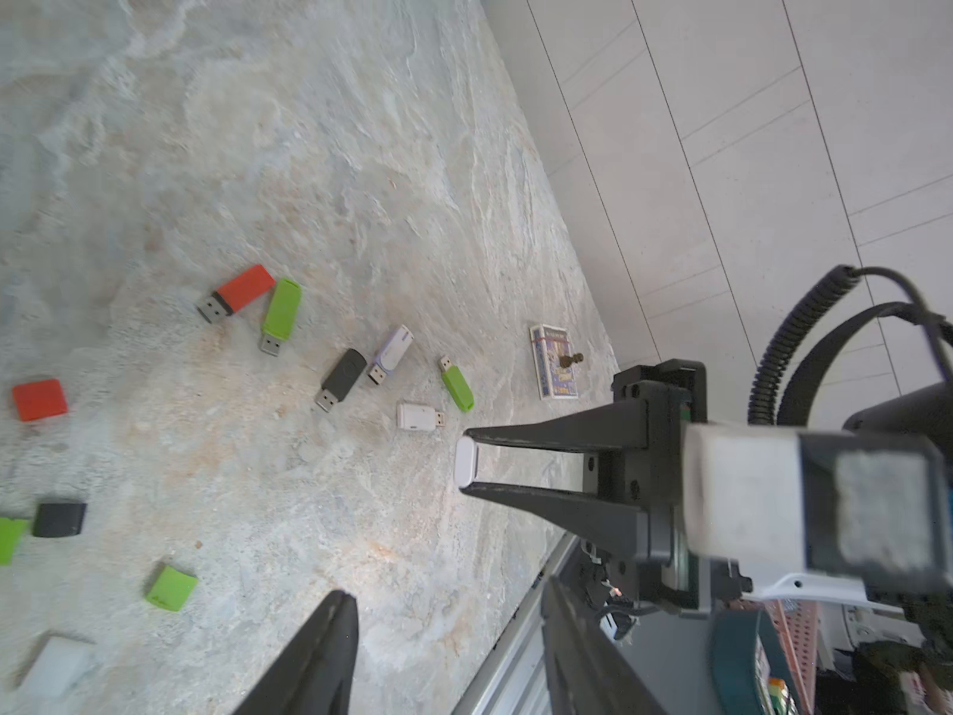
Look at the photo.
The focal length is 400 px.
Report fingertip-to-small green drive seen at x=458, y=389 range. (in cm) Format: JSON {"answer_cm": 28.7}
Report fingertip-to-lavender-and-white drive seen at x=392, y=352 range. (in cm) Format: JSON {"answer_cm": 25.6}
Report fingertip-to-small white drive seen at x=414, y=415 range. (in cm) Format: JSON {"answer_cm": 24.7}
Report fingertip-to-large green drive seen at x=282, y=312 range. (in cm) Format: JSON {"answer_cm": 23.6}
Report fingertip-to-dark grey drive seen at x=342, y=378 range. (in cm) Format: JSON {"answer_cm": 22.7}
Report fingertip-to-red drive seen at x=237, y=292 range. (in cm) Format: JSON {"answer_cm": 24.0}
